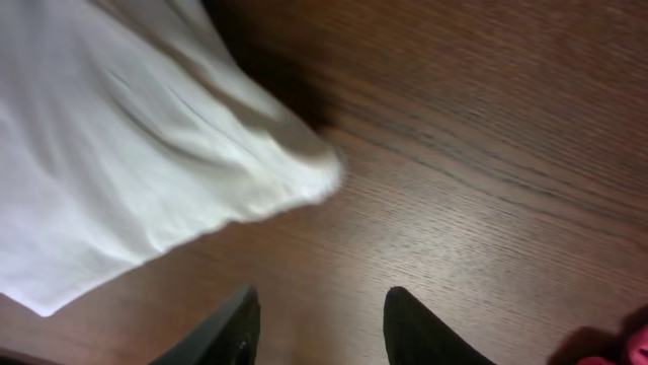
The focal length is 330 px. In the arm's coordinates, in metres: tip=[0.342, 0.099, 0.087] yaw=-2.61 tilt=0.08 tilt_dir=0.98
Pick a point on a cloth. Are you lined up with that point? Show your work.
Cloth: at (149, 111)
Spot straight below the gripper: (335, 166)
Gap right in the picture ≈ -0.092 m
Gap up in the picture ≈ 0.032 m
Picture right, in the arm's axes = (cos(yaw), sin(yaw)) = (cos(-2.61), sin(-2.61)) = (-0.862, -0.507)
Picture up, in the arm's axes = (-sin(yaw), cos(yaw)) = (0.507, -0.862)
Move = gap right * picture right + gap up * picture up = -0.092 * (-0.862, -0.507) + 0.032 * (0.507, -0.862) = (0.096, 0.019) m
New position = tip + move = (0.342, 0.099) + (0.096, 0.019) = (0.438, 0.118) m
Distance to move = sqrt(0.096^2 + 0.019^2) = 0.098 m
Lined up (within 0.02 m)? 0.098 >= 0.02, so no
